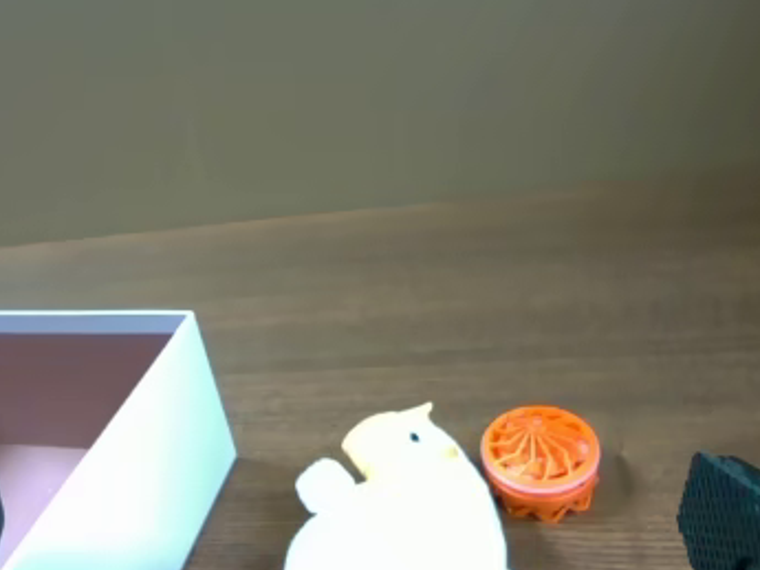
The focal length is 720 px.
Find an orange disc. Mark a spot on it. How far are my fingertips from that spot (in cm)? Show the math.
Where the fingertips would meet: at (357, 484), depth ≈ 9.5 cm
Orange disc: at (545, 456), depth ≈ 31.6 cm
Ahead = object depth − fingertip depth = 31.6 − 9.5 = 22.1 cm
Right of the fingertips ≈ 8.3 cm
Down from the fingertips ≈ 7.0 cm
Total distance = √(ahead² + right² + down²) = √(22.1² + 8.3² + 7.0²) = 24.6 cm
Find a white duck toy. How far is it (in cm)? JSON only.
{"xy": [399, 522], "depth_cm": 24.9}
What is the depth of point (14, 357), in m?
0.356
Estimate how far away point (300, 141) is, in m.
0.624
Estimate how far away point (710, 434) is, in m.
0.345
